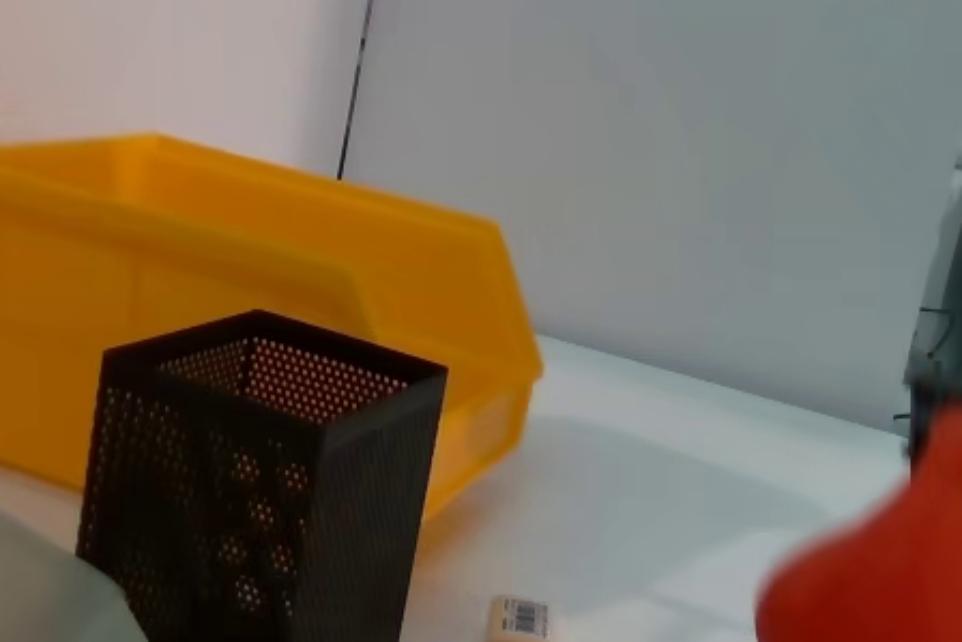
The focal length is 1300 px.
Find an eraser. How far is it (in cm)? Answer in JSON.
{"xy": [518, 623], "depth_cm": 46.1}
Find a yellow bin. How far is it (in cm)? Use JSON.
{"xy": [99, 243], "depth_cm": 48.8}
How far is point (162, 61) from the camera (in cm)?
71.1
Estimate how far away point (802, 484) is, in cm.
70.2
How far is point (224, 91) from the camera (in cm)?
77.6
